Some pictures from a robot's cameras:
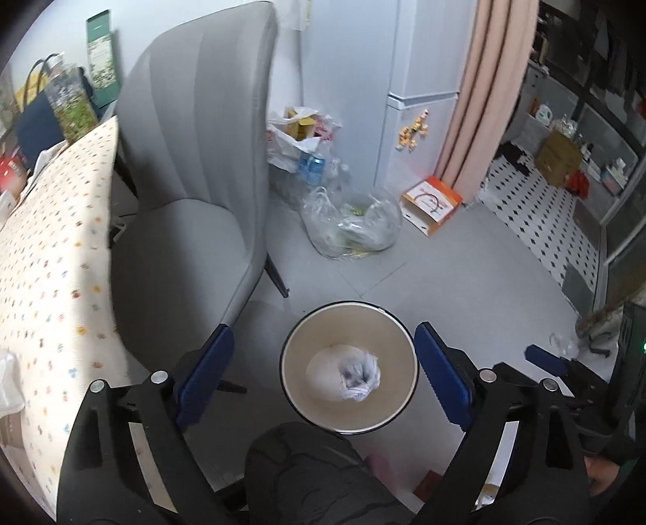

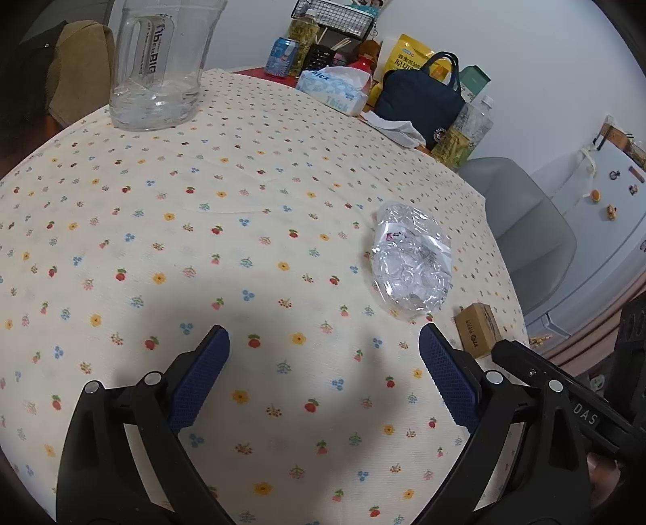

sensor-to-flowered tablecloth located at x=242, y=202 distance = 7.2 inches
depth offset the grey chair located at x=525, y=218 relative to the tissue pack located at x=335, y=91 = 5.2 inches
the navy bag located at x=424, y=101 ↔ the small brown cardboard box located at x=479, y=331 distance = 22.7 inches
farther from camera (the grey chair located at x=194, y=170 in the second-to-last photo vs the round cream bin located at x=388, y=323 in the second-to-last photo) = the grey chair
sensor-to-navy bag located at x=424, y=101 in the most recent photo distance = 19.6 inches
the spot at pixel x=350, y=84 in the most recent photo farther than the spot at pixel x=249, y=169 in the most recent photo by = 8.2 inches
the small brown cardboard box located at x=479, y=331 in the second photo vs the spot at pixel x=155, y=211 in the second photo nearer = the spot at pixel x=155, y=211 in the second photo
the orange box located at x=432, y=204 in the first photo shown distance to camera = 40.5 inches
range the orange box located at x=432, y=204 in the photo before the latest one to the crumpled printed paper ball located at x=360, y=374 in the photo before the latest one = 32.0 inches
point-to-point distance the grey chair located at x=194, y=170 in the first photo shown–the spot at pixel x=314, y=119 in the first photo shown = 25.0 inches
